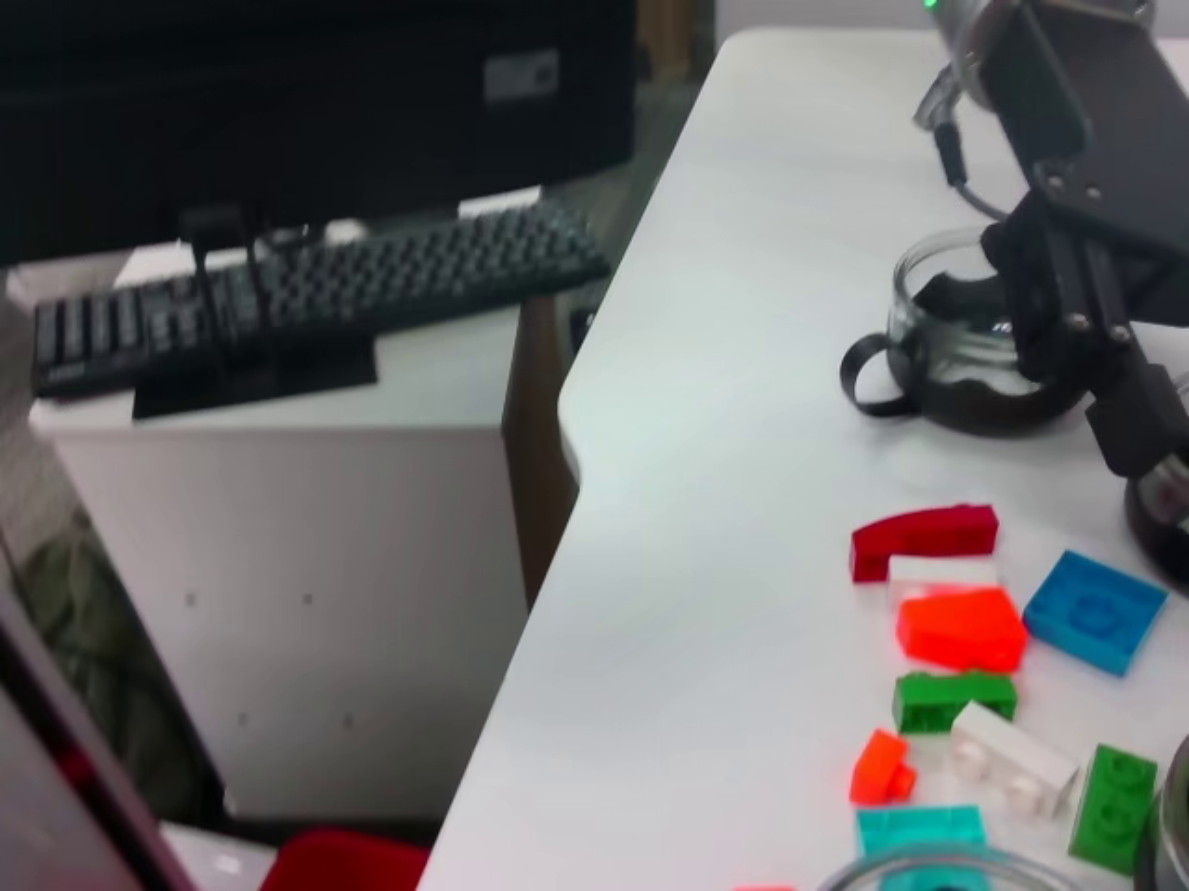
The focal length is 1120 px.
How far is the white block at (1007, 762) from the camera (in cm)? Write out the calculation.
True size ≈ 1.5 cm
Edges: (995, 783), (1025, 733)
Size in pixels = √((1025 - 995)² + (783 - 733)²) = 58 px
Distance = focal length × true size / size in pixels = 1120 × 1.5 / 58 = 29.0 cm
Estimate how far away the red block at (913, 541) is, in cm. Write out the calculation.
True size ≈ 4.9 cm
Edges: (851, 558), (997, 520)
Size in pixels = √((997 - 851)² + (558 - 520)²) = 151 px
Distance = focal length × true size / size in pixels = 1120 × 4.9 / 151 = 36.3 cm
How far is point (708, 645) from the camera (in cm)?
34.9
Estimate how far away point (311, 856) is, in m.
0.777
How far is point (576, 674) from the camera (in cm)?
34.3
